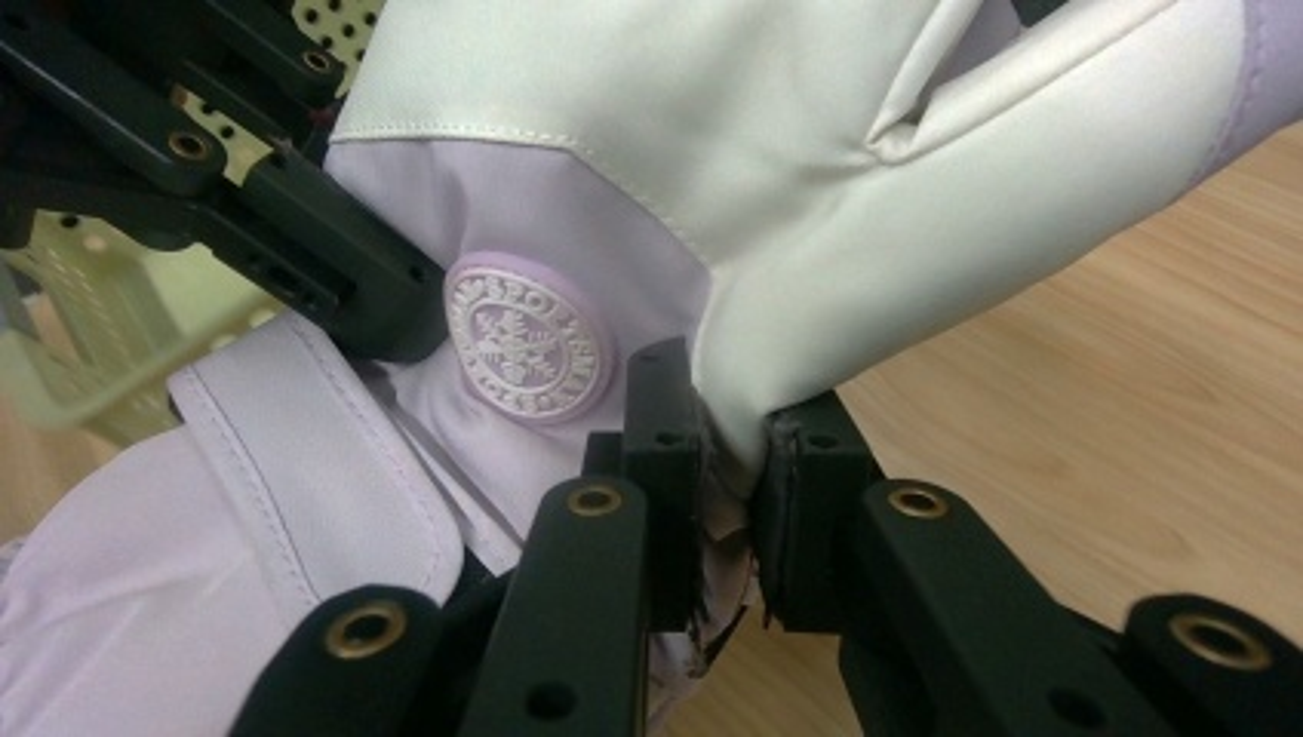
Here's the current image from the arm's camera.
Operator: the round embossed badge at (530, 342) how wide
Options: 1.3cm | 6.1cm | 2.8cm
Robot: 2.8cm
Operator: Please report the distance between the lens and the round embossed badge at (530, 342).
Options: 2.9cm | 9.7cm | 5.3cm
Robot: 9.7cm
